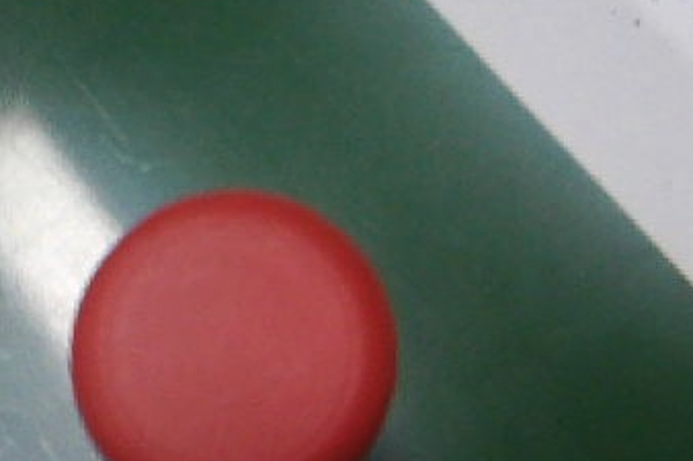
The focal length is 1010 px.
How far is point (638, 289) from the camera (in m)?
0.187
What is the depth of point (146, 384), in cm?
10.1
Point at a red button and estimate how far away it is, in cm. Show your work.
Pixel: (236, 345)
Edges: (106, 260), (364, 453)
Span in the image = √((364 − 106)² + (453 − 260)²) = 322 px
Physical span ≈ 3.3 cm
Depth = focal length × physical span ÷ span in the image = 1010 × 3.3 ÷ 322 = 10.4 cm
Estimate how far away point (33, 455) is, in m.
0.188
